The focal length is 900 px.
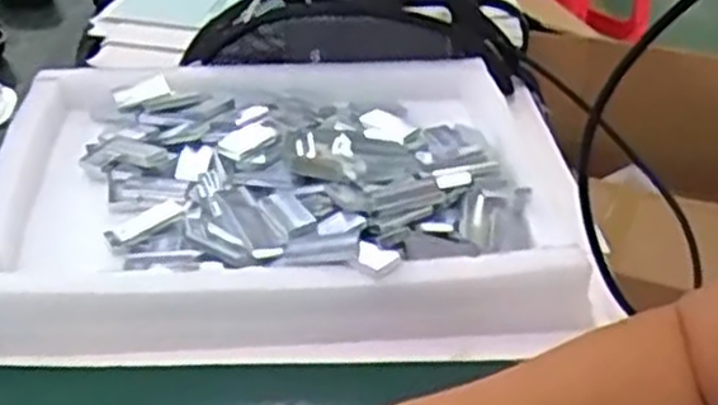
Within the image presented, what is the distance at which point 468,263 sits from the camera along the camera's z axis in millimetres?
507

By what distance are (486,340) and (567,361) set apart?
0.401 feet

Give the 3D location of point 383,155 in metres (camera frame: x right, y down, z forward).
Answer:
(0.016, -0.031, 0.594)

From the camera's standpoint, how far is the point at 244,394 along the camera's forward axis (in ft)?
1.56

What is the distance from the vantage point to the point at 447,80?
72.6cm

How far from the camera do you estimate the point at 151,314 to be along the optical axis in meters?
0.49

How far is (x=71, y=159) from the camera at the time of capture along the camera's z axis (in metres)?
0.63

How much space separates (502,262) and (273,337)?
0.14m

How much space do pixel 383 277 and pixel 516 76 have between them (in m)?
0.35

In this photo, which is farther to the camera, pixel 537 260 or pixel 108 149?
pixel 108 149

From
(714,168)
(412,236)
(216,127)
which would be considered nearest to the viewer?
(412,236)

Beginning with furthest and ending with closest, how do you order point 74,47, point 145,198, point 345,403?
point 74,47 → point 145,198 → point 345,403

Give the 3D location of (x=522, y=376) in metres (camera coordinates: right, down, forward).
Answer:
(0.069, 0.074, 0.387)

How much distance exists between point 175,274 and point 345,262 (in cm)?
9.5

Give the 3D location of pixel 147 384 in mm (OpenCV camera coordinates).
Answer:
(-115, 98, 485)

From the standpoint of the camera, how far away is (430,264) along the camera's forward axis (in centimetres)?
50.3

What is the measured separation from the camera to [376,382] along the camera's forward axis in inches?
19.27

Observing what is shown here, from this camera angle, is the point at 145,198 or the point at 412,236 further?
the point at 145,198

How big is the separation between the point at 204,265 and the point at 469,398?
196mm

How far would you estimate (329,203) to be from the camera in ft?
1.86

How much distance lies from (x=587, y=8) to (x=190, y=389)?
2028 millimetres

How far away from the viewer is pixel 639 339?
16.15 inches

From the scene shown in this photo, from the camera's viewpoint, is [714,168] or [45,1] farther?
[714,168]
